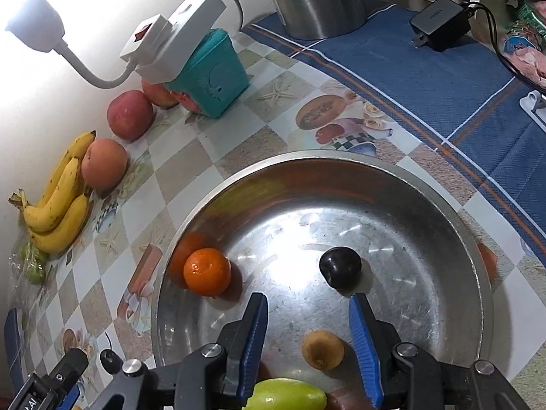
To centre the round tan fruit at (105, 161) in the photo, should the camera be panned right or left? left
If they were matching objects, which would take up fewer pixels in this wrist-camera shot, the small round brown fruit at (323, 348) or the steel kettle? the steel kettle
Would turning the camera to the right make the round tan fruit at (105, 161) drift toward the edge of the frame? yes
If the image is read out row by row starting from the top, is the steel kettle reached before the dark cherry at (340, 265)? yes
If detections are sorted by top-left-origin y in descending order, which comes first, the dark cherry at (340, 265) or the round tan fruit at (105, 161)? the dark cherry
